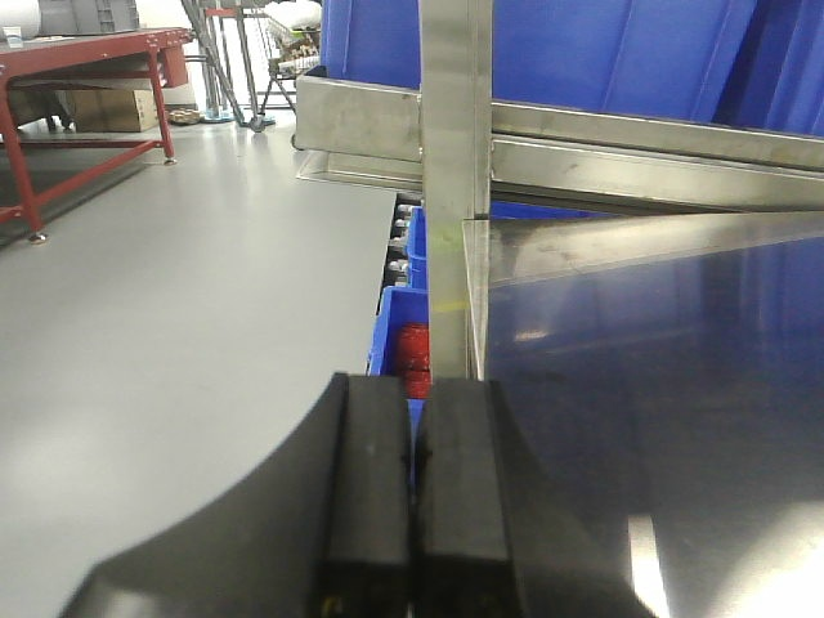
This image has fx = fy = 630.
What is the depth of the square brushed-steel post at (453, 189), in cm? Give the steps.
Real size ≈ 6.4 cm
Edges: (422, 189), (489, 189)
Apparent size = 489 - 422 = 67 px
Depth = focal length · real size / apparent size = 630 · 6.4 / 67 = 60.2 cm
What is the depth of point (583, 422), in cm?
33.1
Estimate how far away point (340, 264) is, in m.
2.210
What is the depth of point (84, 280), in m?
2.175
